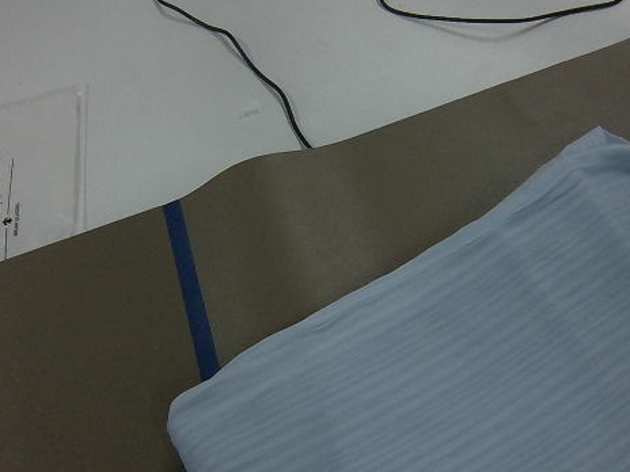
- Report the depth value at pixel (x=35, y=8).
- 657 millimeters
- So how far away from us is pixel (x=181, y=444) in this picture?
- 261 millimeters
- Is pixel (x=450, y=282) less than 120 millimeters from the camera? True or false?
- false
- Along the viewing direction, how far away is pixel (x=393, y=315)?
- 282 millimeters
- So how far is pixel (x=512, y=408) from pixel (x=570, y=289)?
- 62 millimeters
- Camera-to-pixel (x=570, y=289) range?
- 281 millimeters
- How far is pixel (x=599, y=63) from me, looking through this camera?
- 355 millimeters
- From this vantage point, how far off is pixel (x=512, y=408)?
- 264 millimeters
